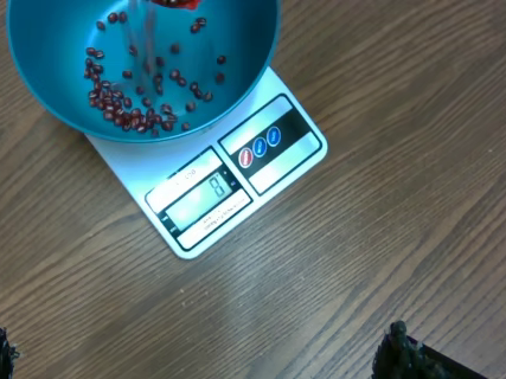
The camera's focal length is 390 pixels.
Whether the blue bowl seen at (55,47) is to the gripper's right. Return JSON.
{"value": false}
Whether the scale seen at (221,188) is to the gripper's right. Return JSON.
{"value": true}
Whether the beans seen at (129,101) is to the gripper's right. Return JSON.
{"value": false}
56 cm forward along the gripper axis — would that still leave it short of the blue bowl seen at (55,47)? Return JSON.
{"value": false}
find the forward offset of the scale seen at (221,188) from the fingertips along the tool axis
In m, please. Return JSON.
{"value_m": 0.211}
